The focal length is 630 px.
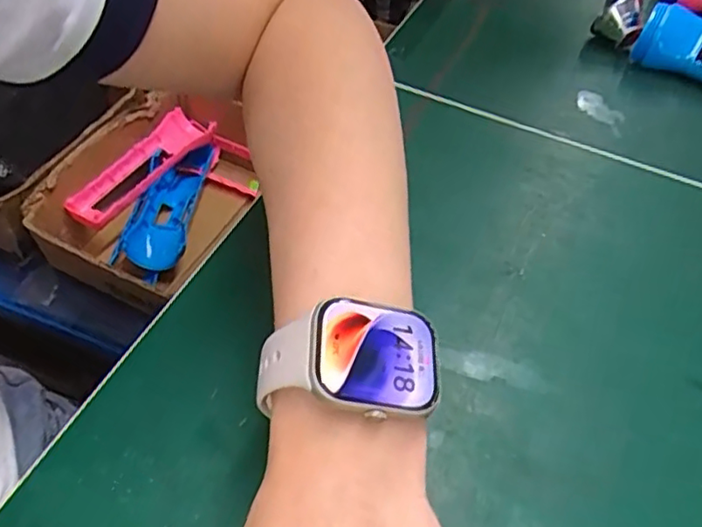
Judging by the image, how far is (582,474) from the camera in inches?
11.70

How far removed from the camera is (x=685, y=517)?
0.928 ft

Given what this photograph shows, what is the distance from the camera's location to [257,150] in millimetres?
298

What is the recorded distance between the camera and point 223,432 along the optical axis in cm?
29.8

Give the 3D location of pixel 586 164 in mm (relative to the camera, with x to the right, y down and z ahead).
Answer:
(160, -68, 431)

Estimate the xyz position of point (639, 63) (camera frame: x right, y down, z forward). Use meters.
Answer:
(0.229, -0.159, 0.501)

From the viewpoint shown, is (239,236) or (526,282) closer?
(239,236)

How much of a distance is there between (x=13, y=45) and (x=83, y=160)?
359 mm

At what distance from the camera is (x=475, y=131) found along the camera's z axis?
46.2 centimetres

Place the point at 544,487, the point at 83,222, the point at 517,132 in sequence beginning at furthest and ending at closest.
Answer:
1. the point at 83,222
2. the point at 517,132
3. the point at 544,487

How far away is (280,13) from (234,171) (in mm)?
384

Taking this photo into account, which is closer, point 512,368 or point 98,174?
point 512,368

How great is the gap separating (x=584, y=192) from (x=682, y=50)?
0.178 meters

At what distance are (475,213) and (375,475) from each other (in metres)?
0.226

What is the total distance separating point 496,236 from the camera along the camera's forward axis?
38.6 cm

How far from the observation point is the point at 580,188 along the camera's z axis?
1.352 ft

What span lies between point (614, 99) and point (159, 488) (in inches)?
16.02

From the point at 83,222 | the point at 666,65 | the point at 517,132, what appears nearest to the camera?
the point at 517,132

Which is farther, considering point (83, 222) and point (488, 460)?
point (83, 222)

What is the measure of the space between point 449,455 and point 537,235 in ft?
0.501

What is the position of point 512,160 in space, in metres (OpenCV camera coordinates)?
(0.113, -0.072, 0.439)

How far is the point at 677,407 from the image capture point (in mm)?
317

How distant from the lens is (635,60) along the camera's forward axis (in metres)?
0.502
